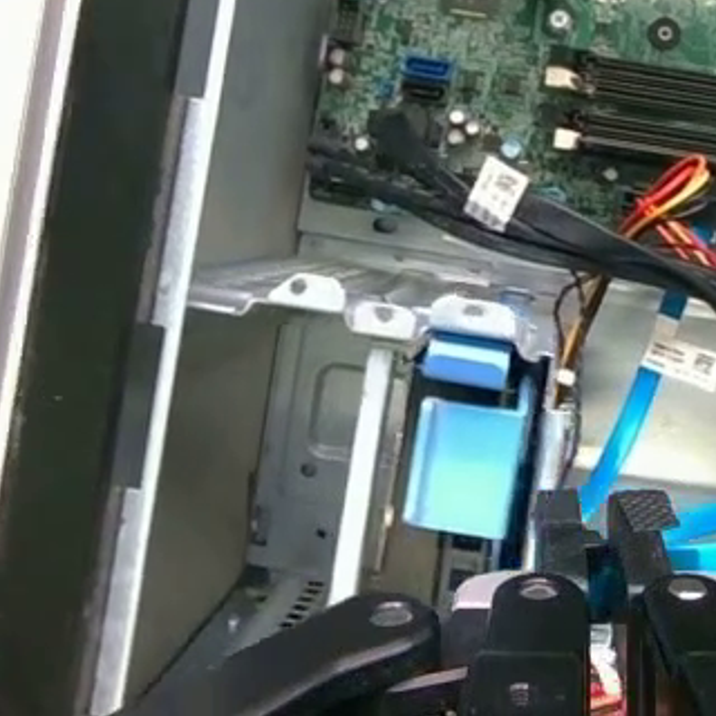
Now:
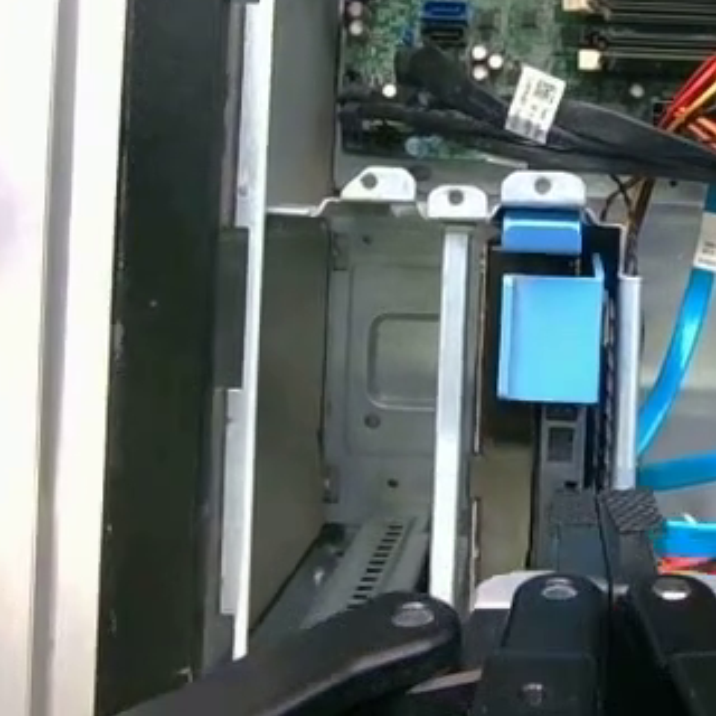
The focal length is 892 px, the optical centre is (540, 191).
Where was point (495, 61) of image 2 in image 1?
[472, 127]
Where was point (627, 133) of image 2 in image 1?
[585, 234]
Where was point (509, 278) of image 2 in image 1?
[429, 403]
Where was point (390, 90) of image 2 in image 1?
[363, 143]
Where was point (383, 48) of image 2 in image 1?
[362, 97]
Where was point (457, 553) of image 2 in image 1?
hidden
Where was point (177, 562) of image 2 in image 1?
[51, 663]
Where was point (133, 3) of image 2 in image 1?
[72, 87]
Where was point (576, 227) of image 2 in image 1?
[503, 359]
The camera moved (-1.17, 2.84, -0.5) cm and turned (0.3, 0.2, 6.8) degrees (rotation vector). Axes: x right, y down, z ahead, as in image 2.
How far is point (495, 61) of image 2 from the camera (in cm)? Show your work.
In image 1: (472, 127)
Lens distortion: small
With the camera's turn undone = (472, 127) rotated by (-0.3, -0.2, -6.8) degrees = (462, 140)
Disparity in y = 140 − 61 = 79 px
Pixels from centre = 140 − 191 = -51 px
Depth = (focal length × move down − pixels from centre × move ahead) ÷ disparity = (892 × 2.84 − (-51) × (-0.5)) ÷ 79 = (2533.28 − 25.5) ÷ 79 = 2507.78 ÷ 79 = 31.7 cm
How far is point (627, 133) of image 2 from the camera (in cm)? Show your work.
In image 1: (585, 234)
Lens distortion: small
With the camera's turn undone = (585, 234) rotated by (-0.3, -0.2, -6.8) degrees = (587, 233)
Disparity in y = 233 − 133 = 100 px
Pixels from centre = 233 − 191 = 42 px
Depth = (focal length × move down − pixels from centre × move ahead) ÷ disparity = (892 × 2.84 − 42 × (-0.5)) ÷ 100 = (2533.28 − (-21)) ÷ 100 = 2554.28 ÷ 100 = 25.5 cm
